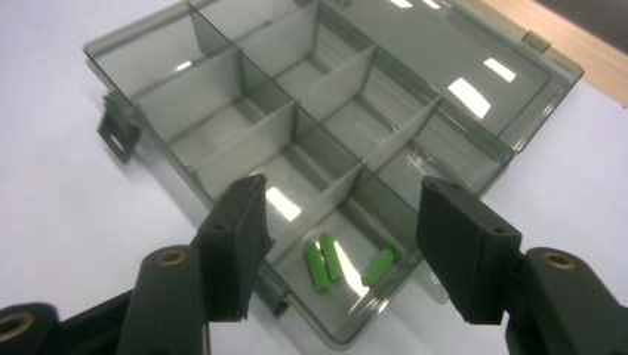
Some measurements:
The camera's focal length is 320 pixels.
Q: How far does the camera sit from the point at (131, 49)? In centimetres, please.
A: 18.2 centimetres
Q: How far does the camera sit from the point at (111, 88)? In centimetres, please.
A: 16.1 centimetres
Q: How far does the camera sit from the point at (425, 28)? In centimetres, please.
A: 24.8 centimetres
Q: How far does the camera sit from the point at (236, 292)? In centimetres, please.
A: 7.0 centimetres
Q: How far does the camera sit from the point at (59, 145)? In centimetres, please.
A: 18.7 centimetres
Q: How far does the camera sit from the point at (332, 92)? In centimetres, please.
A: 18.6 centimetres
